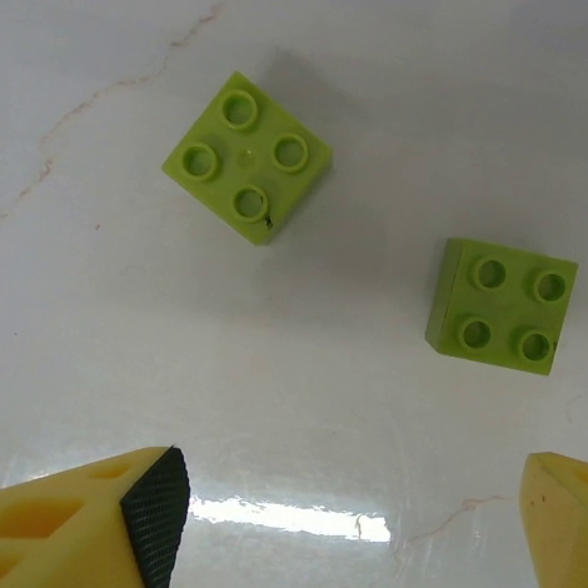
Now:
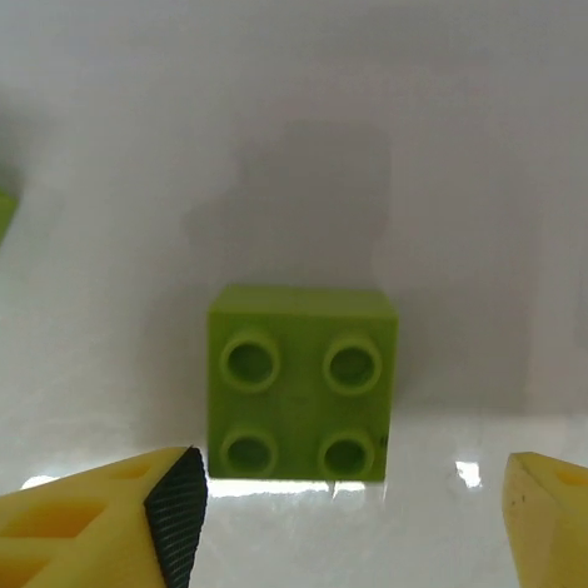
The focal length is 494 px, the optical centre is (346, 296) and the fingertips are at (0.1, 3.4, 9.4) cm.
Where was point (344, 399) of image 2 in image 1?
[542, 307]
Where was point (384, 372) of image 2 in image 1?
[567, 295]
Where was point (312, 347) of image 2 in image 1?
[528, 271]
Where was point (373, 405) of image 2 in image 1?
[557, 316]
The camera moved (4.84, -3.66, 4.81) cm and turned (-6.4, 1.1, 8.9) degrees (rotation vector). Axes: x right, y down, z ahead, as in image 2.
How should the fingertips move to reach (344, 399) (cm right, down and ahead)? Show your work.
In image 1: (542, 307)
Lens distortion: small
Without the rotation = (542, 307) rotated by (6.4, -1.1, -8.9) degrees = (528, 222)
Shift in x = 528 - 344 = 184 px
Pixels from centre = 528 - 346 = 182 px
Depth = (focal length × move right - pixels from centre × move ahead) / shift = (494 × 4.84 - 182 × 4.81) / 184 = (2390.96 - 875.42) / 184 = 1515.54 / 184 = 8.2 cm
Right of the camera = (x - centre x) × depth / focal length = (344 - 346) × 8.2 / 494 = 0.0 cm
Down from the camera = (y - centre y) × depth / focal length = (399 - 296) × 8.2 / 494 = 1.7 cm
From the fingertips = (right, down, depth) - fingertips = (0.0, 1.7, 8.2) - (0.1, 3.4, 9.4) = (-0.1, -1.7, -1.2) cm
Between the fingers? no
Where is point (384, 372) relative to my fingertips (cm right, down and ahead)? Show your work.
In image 1: (567, 295)
Lens distortion: small
Without the rotation = (567, 295) rotated by (6.4, -1.1, -8.9) degrees = (551, 206)
Shift in x = 551 - 384 = 167 px
Pixels from centre = 551 - 346 = 205 px
Depth = (focal length × move right - pixels from centre × move ahead) / shift = (494 × 4.84 - 205 × 4.81) / 167 = (2390.96 - 986.05) / 167 = 1404.91 / 167 = 8.4 cm
Right of the camera = (x - centre x) × depth / focal length = (384 - 346) × 8.4 / 494 = 0.6 cm
Down from the camera = (y - centre y) × depth / focal length = (372 - 296) × 8.4 / 494 = 1.3 cm
From the fingertips = (right, down, depth) - fingertips = (0.6, 1.3, 8.4) - (0.1, 3.4, 9.4) = (0.5, -2.1, -1.0) cm
Between the fingers? no
